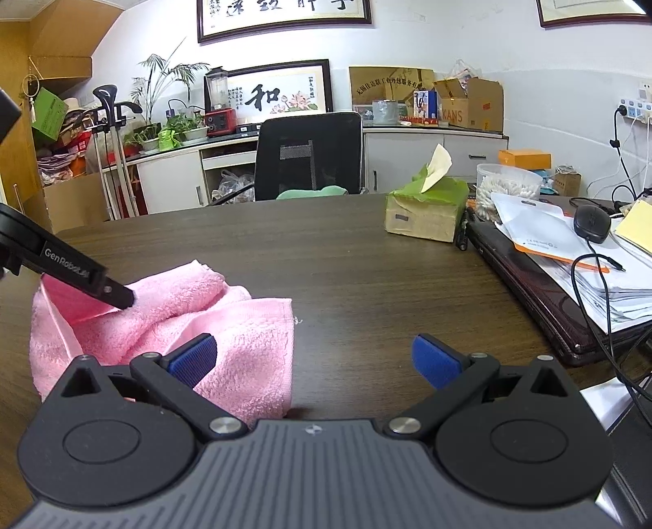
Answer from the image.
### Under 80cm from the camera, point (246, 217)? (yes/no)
yes

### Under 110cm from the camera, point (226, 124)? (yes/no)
no

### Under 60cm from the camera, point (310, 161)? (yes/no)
no

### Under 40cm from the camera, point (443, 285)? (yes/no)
yes

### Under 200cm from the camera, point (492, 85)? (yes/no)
yes

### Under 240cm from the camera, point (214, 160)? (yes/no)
yes

